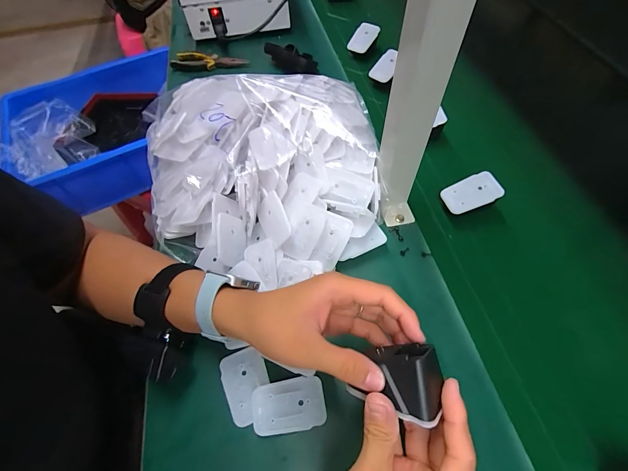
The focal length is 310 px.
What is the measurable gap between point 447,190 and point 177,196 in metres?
0.367

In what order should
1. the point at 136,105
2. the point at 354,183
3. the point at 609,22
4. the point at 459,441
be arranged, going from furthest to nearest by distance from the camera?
1. the point at 609,22
2. the point at 136,105
3. the point at 354,183
4. the point at 459,441

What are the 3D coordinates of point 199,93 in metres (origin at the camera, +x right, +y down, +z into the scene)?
(-0.167, -0.206, 0.458)

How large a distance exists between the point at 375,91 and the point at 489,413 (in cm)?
53.9

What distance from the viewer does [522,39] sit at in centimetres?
125.0

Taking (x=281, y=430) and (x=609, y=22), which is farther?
(x=609, y=22)

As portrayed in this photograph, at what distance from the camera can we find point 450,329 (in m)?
0.342

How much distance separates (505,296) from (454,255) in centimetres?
7.3

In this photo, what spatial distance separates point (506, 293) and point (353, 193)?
0.707 feet

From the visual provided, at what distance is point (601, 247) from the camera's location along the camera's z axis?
38.0 cm

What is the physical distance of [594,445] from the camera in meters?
0.293

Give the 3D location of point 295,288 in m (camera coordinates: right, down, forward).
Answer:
(-0.015, 0.044, 0.263)

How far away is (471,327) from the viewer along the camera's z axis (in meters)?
0.353

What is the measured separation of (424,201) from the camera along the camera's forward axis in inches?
17.21

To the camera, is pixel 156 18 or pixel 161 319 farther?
pixel 156 18

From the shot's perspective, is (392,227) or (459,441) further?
(392,227)

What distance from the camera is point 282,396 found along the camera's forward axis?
12.21 inches

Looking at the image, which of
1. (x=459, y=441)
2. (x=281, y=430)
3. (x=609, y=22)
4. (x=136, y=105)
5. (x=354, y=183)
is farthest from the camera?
(x=609, y=22)

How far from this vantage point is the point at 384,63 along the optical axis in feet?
1.901

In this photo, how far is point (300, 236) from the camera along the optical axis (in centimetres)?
38.6

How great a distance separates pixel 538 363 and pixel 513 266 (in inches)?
4.30

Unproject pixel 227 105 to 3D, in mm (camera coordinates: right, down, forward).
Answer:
(-122, -185, 447)

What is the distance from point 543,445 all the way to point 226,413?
0.301 m
